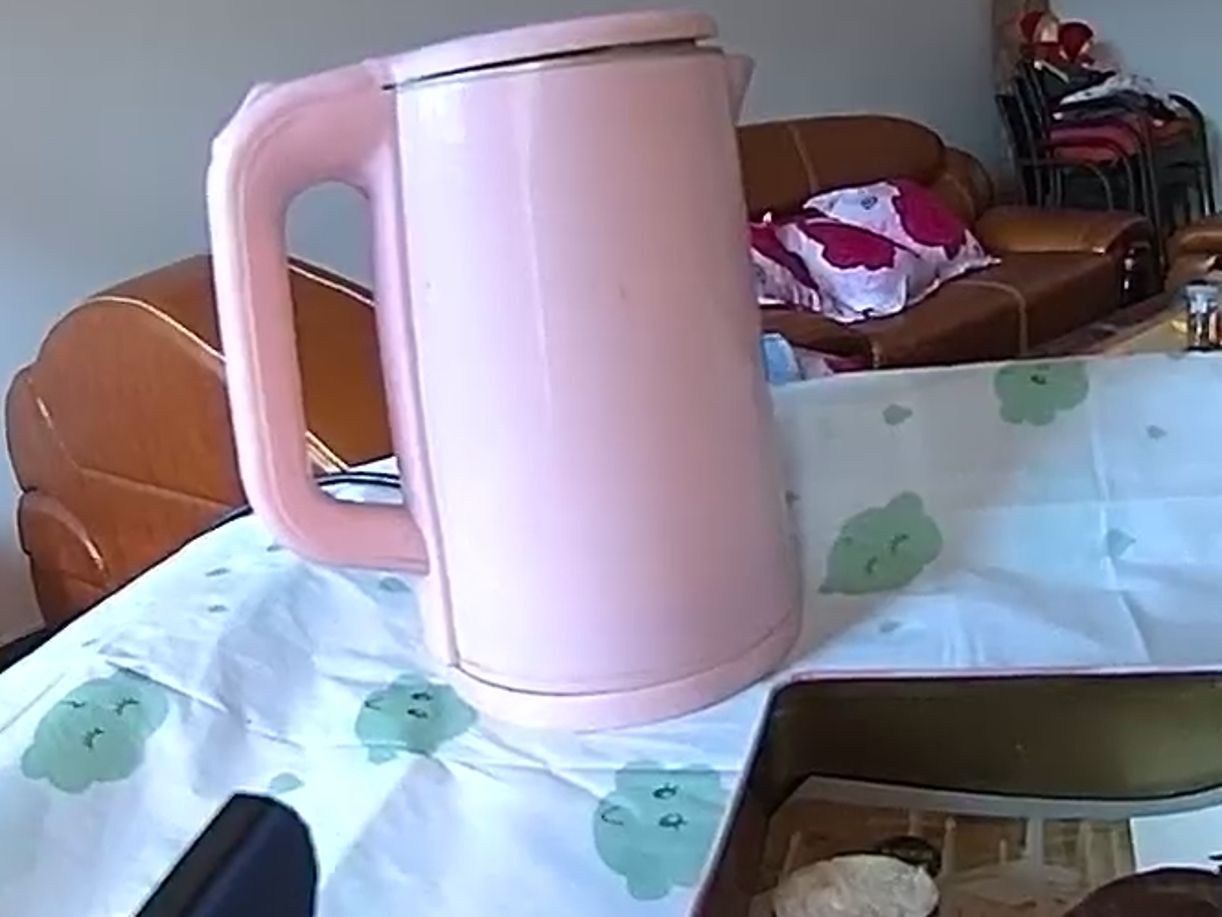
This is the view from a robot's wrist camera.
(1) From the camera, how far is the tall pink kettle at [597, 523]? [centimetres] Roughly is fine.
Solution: 36 centimetres or so.
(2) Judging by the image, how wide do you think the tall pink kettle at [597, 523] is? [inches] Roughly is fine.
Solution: Around 7 inches across.
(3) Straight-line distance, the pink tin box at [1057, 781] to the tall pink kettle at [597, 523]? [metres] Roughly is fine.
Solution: Straight line: 0.16 metres.
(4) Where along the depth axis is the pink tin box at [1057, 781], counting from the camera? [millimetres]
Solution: It's about 301 millimetres away.
